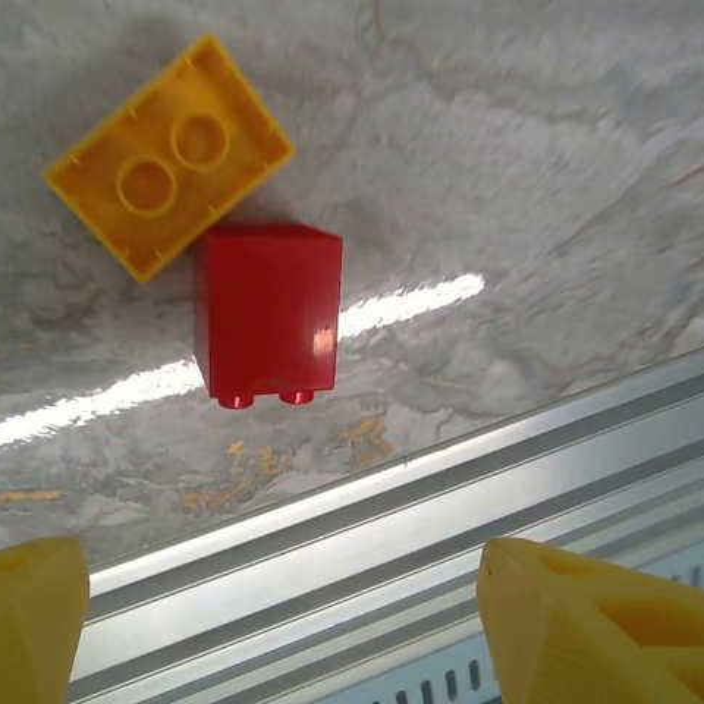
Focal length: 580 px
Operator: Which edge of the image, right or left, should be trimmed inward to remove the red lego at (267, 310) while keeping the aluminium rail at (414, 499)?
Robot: left
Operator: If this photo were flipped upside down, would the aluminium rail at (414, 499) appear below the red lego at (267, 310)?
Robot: no
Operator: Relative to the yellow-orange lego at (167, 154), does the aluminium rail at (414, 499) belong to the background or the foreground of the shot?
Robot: the background
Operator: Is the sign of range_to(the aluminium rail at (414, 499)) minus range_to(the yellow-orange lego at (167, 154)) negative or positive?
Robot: positive
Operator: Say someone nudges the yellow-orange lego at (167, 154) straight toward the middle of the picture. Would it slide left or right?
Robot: right
